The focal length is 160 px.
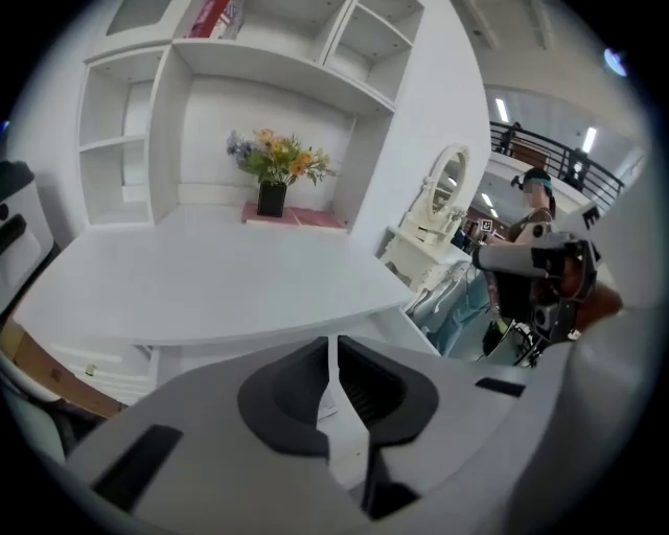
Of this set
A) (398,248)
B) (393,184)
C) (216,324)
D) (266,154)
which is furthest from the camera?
(398,248)

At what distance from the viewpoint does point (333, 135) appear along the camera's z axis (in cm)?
58.1

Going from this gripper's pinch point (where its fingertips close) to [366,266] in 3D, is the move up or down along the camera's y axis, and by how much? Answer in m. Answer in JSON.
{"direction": "up", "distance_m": 0.043}

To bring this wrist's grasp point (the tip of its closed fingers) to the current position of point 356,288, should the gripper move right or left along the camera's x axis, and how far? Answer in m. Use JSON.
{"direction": "right", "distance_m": 0.047}

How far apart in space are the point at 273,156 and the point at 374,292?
0.434 m

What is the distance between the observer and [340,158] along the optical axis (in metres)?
0.658

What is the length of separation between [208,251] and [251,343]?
0.228m

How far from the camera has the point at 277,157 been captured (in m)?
0.346

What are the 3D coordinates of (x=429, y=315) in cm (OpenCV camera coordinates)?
(103.5, 55.9, 151.5)

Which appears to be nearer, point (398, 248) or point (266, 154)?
point (266, 154)

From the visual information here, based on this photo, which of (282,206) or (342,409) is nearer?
(342,409)

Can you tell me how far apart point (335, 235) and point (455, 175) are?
1368 millimetres

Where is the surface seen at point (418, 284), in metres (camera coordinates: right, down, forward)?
(0.532, 0.132, 0.913)

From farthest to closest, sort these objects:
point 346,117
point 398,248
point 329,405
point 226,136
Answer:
point 398,248
point 346,117
point 226,136
point 329,405

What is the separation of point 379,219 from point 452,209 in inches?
34.96

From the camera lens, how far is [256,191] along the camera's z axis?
0.585 m

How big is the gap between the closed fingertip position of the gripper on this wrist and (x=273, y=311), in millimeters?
176

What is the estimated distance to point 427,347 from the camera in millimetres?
347

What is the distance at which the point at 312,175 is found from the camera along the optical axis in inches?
17.25

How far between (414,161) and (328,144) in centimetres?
60.7

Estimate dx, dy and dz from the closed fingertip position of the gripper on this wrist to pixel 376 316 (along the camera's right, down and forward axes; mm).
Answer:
(128, 112, 362)

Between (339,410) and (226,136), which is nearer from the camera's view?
(339,410)

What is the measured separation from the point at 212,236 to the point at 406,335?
594mm

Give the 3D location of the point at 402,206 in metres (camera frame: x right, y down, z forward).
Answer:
(0.495, -0.411, 1.038)

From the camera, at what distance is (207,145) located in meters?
0.399

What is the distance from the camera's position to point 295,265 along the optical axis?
370 millimetres

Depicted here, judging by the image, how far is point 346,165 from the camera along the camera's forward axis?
65.4 cm
